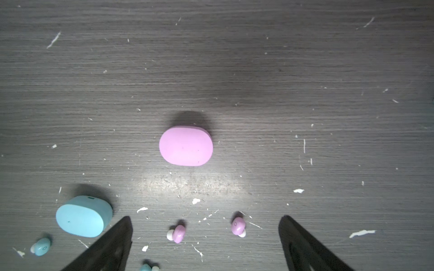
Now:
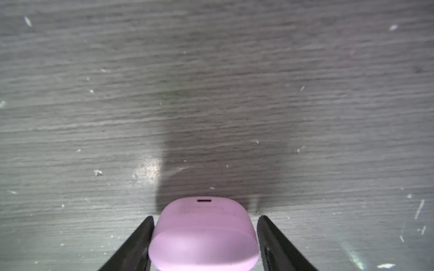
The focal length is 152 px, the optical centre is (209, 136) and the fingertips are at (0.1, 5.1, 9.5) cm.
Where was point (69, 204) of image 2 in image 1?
[117, 129]
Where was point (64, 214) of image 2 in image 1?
[113, 136]
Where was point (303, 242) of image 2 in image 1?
[245, 167]
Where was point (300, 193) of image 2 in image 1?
[239, 130]
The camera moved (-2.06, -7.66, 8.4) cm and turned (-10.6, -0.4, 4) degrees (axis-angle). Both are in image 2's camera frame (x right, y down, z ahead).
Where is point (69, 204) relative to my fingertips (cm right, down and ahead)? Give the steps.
Match in image 1: (117, 129)
Lens distortion: small
With the camera's turn undone = (117, 129) rotated by (10.6, 0.4, -4) degrees = (115, 107)
Disparity in y = 107 − 204 = -97 px
Pixels from centre = 107 − 136 = -29 px
Depth = (focal length × move down − pixels from centre × move ahead) ÷ disparity = (152 × (-7.66) − (-29) × 8.4) ÷ (-97) = (-1164.32 − (-243.6)) ÷ (-97) = -920.72 ÷ (-97) = 9.5 cm
Right of the camera ≈ -8.8 cm
Down from the camera ≈ 3.9 cm
Offset = (right, down, depth) − fingertips = (-8.8, 3.9, 9.5) − (0.1, 5.1, 9.5) = (-8.9, -1.2, 0.0) cm
Between the fingers? no
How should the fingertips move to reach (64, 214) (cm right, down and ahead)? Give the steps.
Match in image 1: (113, 136)
Lens distortion: small
With the camera's turn undone = (113, 136) rotated by (10.6, 0.4, -4) degrees = (112, 114)
Disparity in y = 114 − 214 = -100 px
Pixels from centre = 114 − 136 = -22 px
Depth = (focal length × move down − pixels from centre × move ahead) ÷ disparity = (152 × (-7.66) − (-22) × 8.4) ÷ (-100) = (-1164.32 − (-184.8)) ÷ (-100) = -979.52 ÷ (-100) = 9.8 cm
Right of the camera ≈ -9.3 cm
Down from the camera ≈ 4.7 cm
Offset = (right, down, depth) − fingertips = (-9.3, 4.7, 9.8) − (0.1, 5.1, 9.5) = (-9.4, -0.4, 0.3) cm
Between the fingers? no
